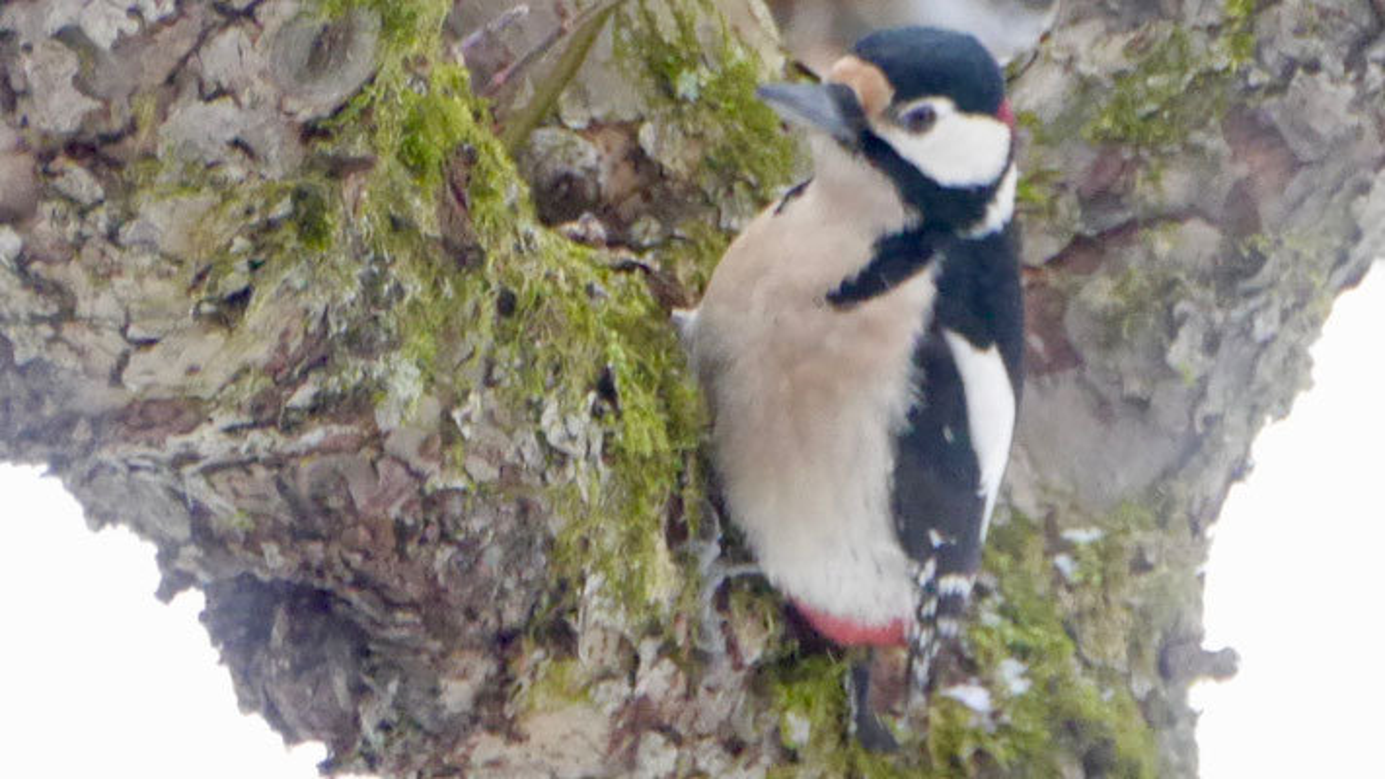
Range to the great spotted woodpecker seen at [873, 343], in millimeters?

462 millimeters.

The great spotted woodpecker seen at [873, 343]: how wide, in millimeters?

80 millimeters.

